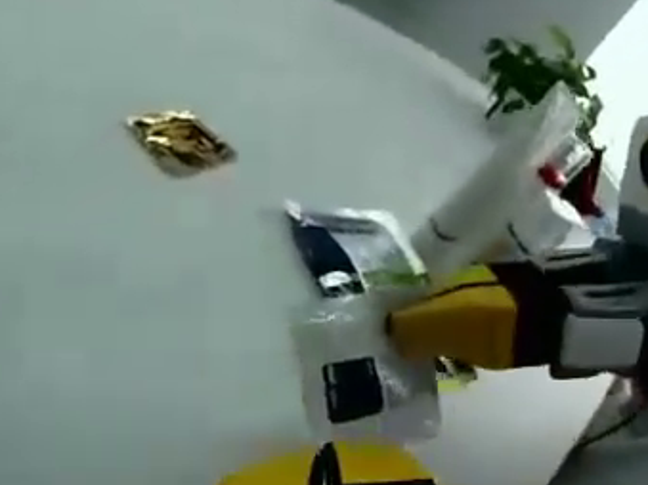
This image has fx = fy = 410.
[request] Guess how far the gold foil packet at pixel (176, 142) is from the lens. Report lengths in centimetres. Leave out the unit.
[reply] 27.1
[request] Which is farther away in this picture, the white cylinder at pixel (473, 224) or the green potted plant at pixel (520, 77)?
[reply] green potted plant
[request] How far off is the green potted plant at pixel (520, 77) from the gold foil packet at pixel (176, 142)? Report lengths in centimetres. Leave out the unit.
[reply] 93.6
